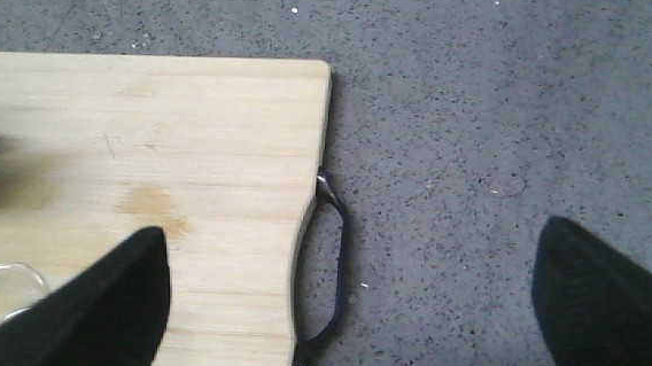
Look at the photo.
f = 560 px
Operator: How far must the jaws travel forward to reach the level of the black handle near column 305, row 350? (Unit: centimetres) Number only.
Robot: 11.0
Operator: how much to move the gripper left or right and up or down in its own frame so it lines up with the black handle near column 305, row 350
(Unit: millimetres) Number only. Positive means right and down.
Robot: (-23, 128)
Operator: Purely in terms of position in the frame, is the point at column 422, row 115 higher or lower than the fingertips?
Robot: higher
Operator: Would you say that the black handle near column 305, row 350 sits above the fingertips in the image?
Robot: no
